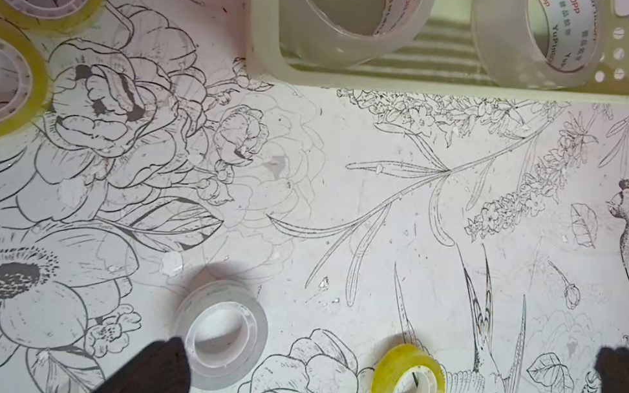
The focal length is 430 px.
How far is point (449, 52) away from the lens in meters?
0.29

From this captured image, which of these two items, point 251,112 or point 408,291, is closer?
point 251,112

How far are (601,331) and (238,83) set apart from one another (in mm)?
381

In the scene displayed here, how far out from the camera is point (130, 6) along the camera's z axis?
23.1 centimetres

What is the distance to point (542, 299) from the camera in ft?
1.17

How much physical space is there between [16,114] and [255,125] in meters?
0.10

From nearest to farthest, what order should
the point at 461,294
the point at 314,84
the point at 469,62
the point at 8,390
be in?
the point at 314,84, the point at 8,390, the point at 469,62, the point at 461,294

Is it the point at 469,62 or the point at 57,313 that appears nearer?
the point at 57,313

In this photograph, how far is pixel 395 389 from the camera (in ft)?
0.96

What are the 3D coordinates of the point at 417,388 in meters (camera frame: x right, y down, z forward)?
(0.073, 0.123, 0.317)

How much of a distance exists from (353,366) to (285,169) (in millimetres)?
129

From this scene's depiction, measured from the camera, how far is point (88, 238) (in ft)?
0.79

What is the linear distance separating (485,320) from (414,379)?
7.0 cm

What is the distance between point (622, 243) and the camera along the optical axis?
388mm

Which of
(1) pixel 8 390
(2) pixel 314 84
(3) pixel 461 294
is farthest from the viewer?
(3) pixel 461 294

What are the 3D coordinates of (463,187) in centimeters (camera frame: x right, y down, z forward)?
(11.2, -0.6, 31.5)

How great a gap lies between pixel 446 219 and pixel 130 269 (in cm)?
19.8

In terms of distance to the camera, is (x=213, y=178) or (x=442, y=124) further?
(x=442, y=124)

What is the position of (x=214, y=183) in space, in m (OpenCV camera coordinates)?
(-0.053, -0.009, 0.256)

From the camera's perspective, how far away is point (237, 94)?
25.3cm

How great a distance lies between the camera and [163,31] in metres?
0.24

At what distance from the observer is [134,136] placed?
24.0cm

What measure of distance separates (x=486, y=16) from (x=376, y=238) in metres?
0.17
